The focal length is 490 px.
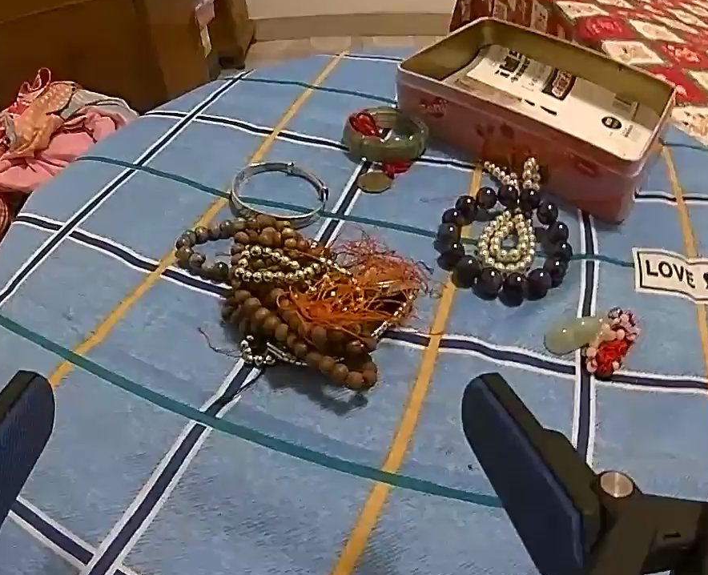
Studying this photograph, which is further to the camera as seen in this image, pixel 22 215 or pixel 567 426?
pixel 22 215

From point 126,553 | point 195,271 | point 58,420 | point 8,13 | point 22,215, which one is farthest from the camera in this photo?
point 8,13

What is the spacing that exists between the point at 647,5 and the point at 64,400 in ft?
3.530

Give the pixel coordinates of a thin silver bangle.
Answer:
(278, 188)

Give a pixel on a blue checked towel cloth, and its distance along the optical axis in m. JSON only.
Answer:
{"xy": [332, 524], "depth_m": 0.170}

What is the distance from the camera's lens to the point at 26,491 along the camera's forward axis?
0.163m

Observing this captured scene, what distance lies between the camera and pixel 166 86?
1131 millimetres

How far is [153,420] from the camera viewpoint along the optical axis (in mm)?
198

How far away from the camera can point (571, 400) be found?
0.689 feet

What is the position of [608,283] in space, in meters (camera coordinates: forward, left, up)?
(0.256, -0.146, -0.001)

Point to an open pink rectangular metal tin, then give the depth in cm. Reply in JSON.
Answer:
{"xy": [533, 140], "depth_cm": 30.2}

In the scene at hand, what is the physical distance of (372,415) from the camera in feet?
0.680

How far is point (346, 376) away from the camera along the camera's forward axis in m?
0.205

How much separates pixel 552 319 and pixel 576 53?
273mm

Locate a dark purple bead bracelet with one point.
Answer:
[504, 248]

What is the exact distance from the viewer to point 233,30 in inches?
70.09

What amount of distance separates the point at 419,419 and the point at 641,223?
0.210 metres

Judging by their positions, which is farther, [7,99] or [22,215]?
[7,99]

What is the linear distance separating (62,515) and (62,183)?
0.256 metres

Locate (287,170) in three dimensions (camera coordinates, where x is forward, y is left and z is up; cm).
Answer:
(33.6, 4.6, 8.1)

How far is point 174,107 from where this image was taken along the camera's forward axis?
0.395 meters
